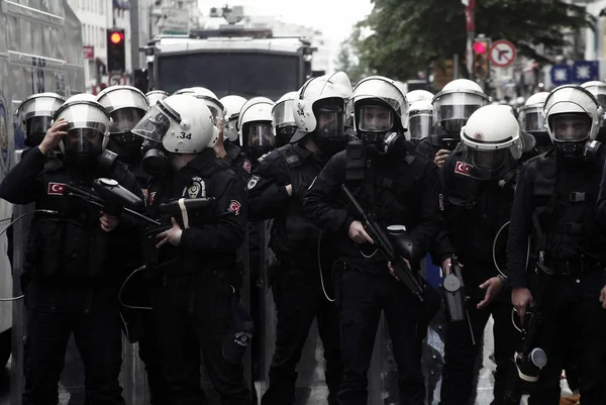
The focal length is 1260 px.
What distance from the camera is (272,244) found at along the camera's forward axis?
767 cm

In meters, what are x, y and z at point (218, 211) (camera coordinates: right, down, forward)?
(-0.45, 0.05, 6.71)

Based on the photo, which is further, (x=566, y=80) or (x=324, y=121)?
(x=566, y=80)

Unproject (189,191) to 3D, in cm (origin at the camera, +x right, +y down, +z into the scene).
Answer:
(-61, -6, 679)

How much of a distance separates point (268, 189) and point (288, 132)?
1.40 metres

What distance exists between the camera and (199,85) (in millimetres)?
17203

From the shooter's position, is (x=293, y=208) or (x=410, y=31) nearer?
(x=293, y=208)

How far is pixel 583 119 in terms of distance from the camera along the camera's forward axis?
670 cm

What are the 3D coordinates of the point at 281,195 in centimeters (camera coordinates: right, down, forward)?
(-13, -4, 742)

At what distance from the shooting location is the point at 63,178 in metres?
6.72

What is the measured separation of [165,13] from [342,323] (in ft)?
93.0

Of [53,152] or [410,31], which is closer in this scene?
[53,152]

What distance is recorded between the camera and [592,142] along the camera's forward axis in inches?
259

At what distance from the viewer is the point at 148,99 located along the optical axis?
9703mm

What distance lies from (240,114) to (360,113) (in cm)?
294

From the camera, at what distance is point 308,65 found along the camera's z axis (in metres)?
17.4

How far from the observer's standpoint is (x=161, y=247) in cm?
678

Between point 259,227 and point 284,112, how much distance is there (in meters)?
1.18

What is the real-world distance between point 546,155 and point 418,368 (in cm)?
134

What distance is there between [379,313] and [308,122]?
4.33ft

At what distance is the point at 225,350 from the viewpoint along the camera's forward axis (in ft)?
21.8

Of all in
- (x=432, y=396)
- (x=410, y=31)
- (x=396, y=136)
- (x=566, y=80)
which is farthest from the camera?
(x=410, y=31)

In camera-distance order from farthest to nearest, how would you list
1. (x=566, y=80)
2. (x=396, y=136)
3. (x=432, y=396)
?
1. (x=566, y=80)
2. (x=432, y=396)
3. (x=396, y=136)
